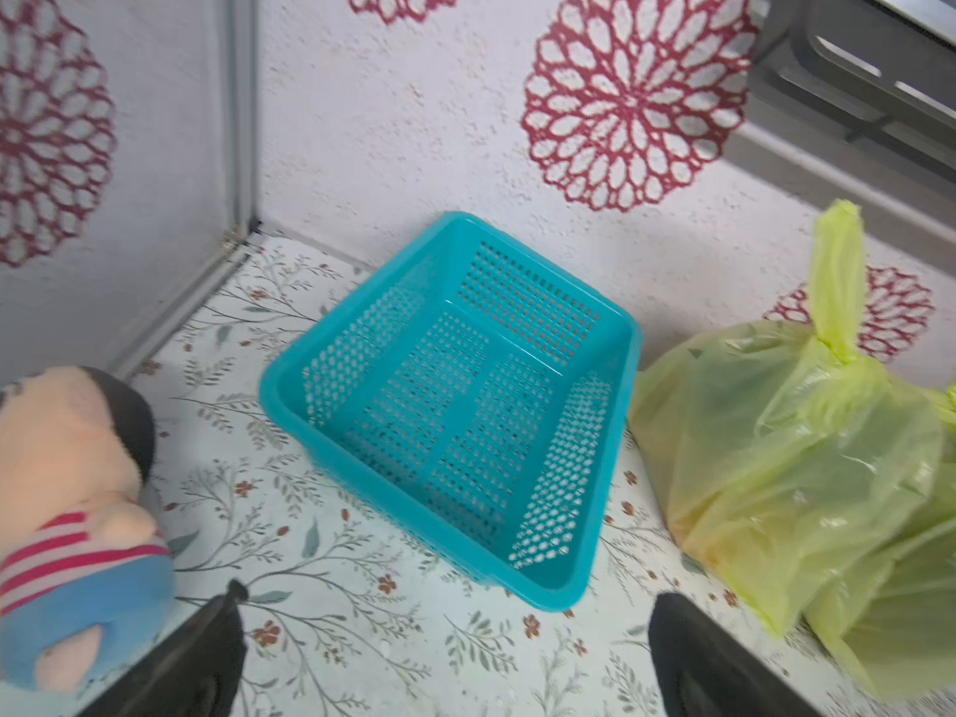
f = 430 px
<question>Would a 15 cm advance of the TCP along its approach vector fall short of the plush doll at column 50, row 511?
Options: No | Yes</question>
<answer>No</answer>
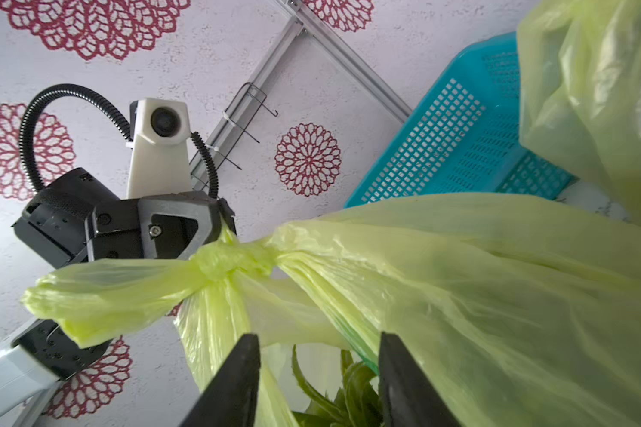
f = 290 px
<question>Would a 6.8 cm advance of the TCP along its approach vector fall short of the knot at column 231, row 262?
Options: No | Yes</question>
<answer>No</answer>
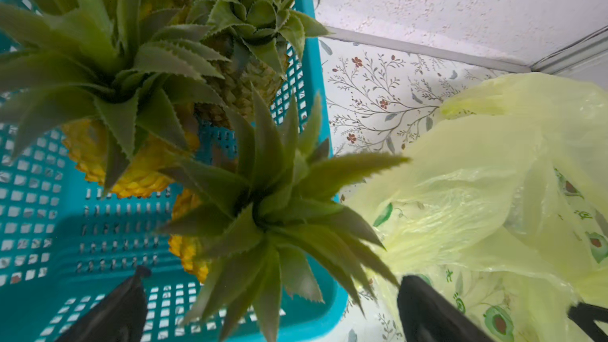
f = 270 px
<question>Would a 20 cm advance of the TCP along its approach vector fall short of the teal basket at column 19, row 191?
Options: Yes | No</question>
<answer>No</answer>
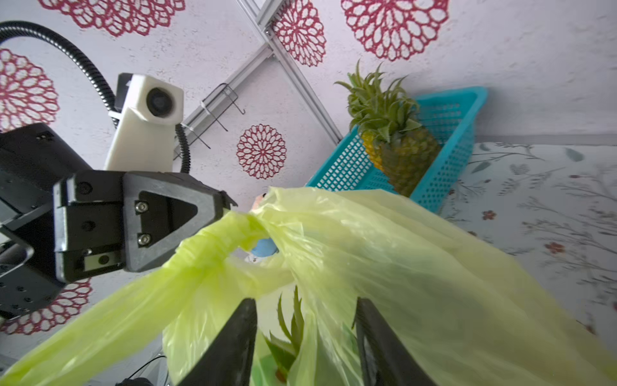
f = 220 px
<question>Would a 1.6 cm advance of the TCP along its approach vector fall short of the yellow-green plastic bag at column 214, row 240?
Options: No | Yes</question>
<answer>Yes</answer>
